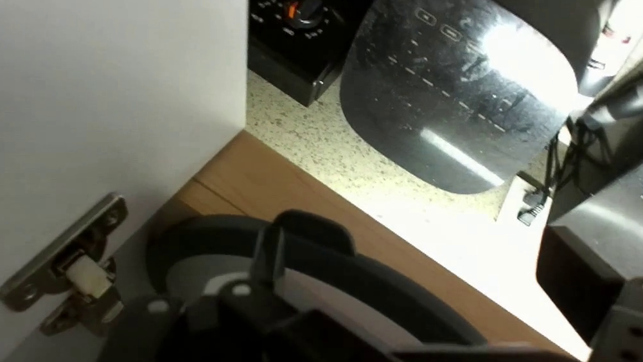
Query: Can you tell how far the point at x=396, y=299 is from the camera? No need to be exact.
Result: 9 in.
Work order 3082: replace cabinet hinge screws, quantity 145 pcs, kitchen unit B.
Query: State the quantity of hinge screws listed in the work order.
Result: 145 pcs
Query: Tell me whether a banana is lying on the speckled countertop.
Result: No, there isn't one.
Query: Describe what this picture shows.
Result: A tilted close view of a speckled countertop with a glossy dark appliance and some cables on it, beside an open white cabinet door with a metal hinge and, below, a dark curved rim behind black gripper parts.
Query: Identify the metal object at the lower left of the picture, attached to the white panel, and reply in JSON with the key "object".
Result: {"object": "cabinet hinge"}
Query: Is the spot at x=530, y=261 at less than 50 in from the camera? (yes/no)
Result: Yes.
